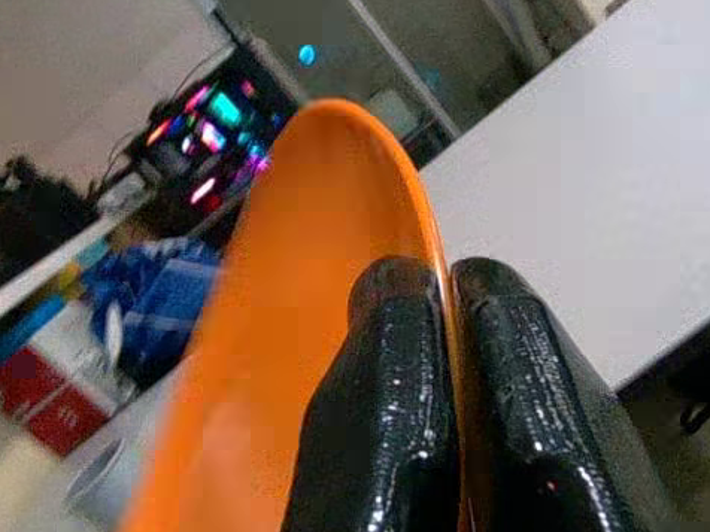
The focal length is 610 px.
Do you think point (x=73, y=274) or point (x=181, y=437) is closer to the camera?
point (x=181, y=437)
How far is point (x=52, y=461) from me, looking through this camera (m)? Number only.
1.22
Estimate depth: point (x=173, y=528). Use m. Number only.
0.22
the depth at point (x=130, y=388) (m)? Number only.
1.23
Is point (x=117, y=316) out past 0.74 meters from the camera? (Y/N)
Y
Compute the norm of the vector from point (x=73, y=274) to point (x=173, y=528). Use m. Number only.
1.18
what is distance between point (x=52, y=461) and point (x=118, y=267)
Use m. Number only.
0.39
